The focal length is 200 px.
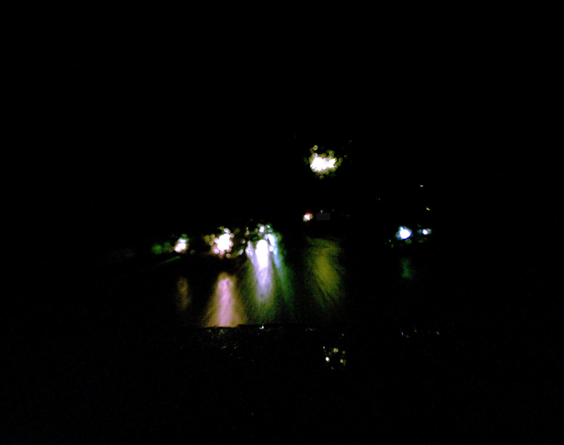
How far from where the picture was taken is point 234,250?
804cm

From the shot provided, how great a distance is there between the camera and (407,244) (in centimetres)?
875

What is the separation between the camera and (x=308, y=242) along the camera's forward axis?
46.7ft

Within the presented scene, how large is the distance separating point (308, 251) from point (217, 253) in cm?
499

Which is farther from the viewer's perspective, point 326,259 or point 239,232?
point 239,232

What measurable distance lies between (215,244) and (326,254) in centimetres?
497

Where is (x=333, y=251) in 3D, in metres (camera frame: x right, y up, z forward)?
(2.53, -1.34, 9.97)

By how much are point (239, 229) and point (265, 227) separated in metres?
8.53

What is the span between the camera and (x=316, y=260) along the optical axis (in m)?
7.95

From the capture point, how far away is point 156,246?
8976 millimetres

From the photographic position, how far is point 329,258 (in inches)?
323

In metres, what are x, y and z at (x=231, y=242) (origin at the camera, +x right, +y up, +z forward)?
(-1.99, -0.69, 7.68)

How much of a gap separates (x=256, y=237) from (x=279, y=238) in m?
2.08

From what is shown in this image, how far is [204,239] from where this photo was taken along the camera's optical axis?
6994mm

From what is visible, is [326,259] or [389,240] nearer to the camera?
[326,259]

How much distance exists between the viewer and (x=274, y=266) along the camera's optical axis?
7069 millimetres

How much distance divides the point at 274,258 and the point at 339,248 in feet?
17.1

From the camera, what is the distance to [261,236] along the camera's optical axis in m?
17.5

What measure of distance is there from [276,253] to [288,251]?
2.67 ft

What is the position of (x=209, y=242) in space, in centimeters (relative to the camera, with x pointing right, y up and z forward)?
(-256, -60, 688)
